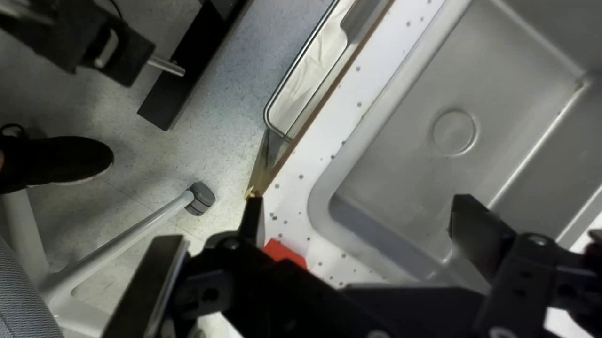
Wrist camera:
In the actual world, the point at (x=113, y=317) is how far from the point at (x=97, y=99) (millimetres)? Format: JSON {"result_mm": 802}
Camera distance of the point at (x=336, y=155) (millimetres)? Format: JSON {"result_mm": 236}
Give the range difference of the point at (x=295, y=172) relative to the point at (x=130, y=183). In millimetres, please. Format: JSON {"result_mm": -555}
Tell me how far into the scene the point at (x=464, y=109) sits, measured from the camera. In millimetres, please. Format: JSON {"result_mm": 311}
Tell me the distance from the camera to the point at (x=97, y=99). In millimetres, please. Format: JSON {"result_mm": 753}
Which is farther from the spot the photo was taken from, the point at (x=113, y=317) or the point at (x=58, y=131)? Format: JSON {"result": "point at (x=58, y=131)"}
